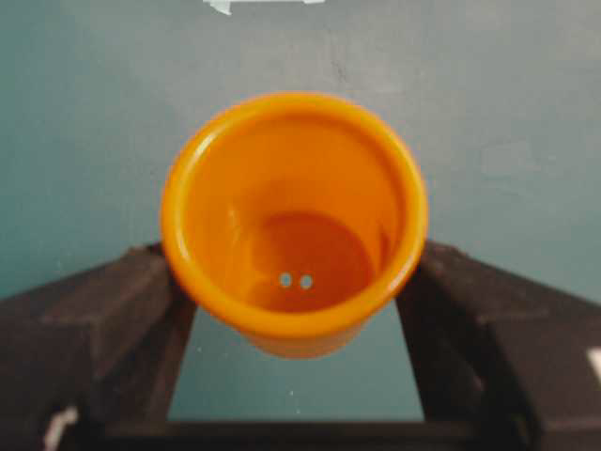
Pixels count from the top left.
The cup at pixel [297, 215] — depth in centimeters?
approximately 16 cm
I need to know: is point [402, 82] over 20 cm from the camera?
yes
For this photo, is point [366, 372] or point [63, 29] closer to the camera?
point [366, 372]
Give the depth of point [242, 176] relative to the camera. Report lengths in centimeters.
approximately 14 cm
